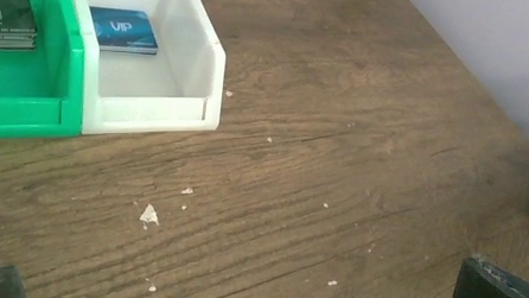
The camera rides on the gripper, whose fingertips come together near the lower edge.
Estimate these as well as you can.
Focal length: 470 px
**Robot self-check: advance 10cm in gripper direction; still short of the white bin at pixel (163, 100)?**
Yes

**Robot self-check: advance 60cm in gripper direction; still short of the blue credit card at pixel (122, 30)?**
No

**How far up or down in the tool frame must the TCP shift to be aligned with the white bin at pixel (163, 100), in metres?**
For the arm to point straight at the white bin at pixel (163, 100), its up/down shift in the end effector's frame is 0.075m down.

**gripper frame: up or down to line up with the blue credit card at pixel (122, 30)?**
In the end effector's frame, pointing straight at the blue credit card at pixel (122, 30) requires the gripper to move down.

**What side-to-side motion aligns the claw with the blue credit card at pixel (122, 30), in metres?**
0.118m left to line up with the blue credit card at pixel (122, 30).

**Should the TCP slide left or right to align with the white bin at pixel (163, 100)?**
Looks like left.

